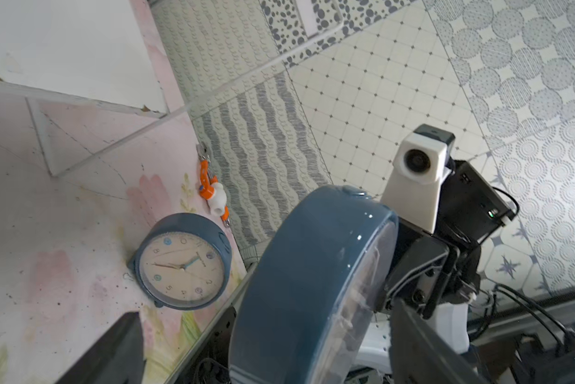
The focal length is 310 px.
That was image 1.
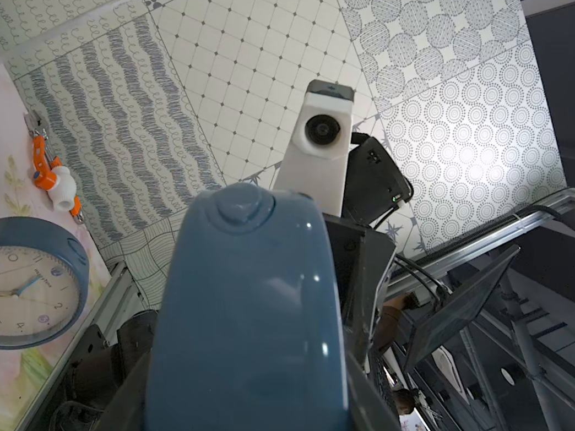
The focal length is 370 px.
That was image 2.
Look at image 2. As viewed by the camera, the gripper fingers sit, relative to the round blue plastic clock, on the right.
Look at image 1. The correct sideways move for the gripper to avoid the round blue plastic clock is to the right.
